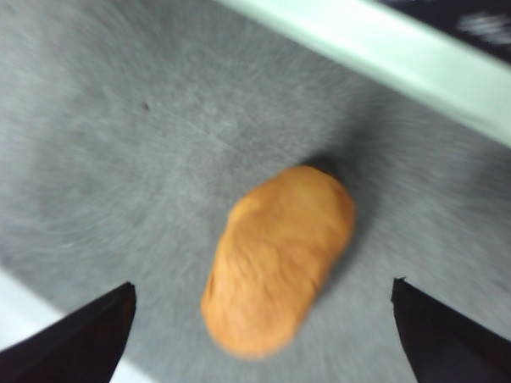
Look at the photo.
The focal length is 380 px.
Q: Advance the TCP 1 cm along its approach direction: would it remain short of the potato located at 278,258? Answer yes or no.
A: yes
